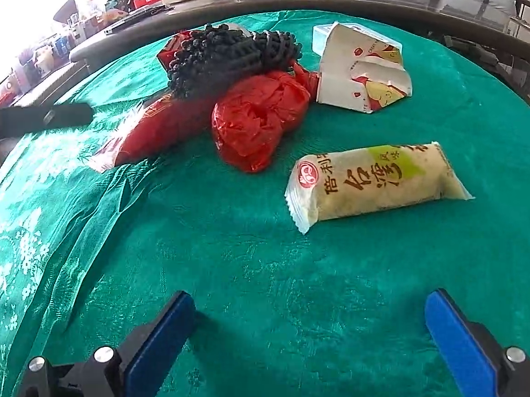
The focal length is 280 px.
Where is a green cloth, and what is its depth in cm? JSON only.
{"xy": [312, 391], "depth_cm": 9.1}
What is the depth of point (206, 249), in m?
0.128
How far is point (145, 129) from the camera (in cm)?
14.6
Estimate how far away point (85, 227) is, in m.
0.133
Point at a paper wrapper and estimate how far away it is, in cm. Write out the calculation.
Pixel: (330, 186)
Endpoints: (368, 147), (381, 209)
Span in the image = √((381 − 368)² + (209 − 147)²) = 63 px
Actual span ≈ 3.1 cm
Depth = focal length × actual span / span in the image = 280 × 3.1 / 63 = 13.8 cm
